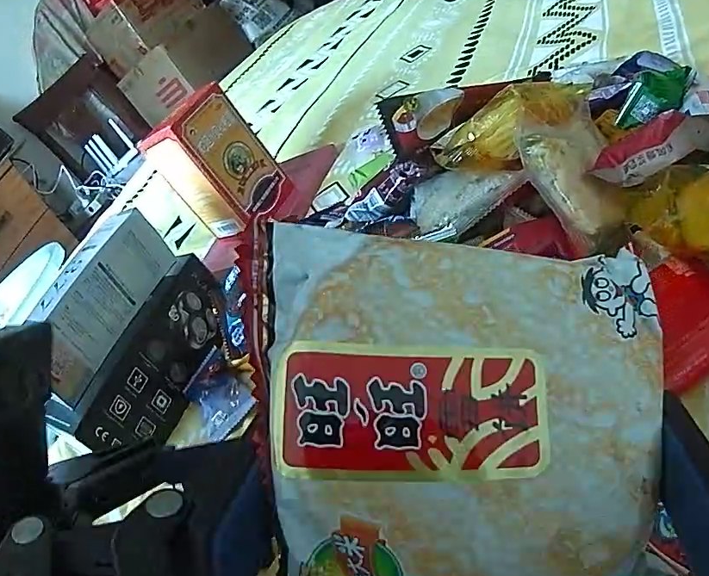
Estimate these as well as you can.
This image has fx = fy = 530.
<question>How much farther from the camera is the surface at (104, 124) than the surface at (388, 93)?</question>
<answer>Roughly 1266 millimeters</answer>
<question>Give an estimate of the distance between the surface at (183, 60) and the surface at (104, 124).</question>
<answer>Roughly 427 millimeters</answer>
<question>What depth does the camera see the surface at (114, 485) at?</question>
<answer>Roughly 219 millimeters</answer>
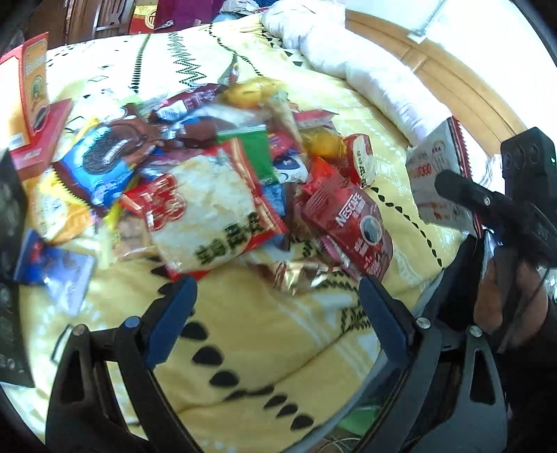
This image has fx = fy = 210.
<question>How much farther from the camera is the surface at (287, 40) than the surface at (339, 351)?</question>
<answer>Roughly 513 millimeters</answer>
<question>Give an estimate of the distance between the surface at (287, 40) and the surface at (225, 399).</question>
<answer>Roughly 1028 millimeters</answer>
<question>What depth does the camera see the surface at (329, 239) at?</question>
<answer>Roughly 178 millimeters</answer>
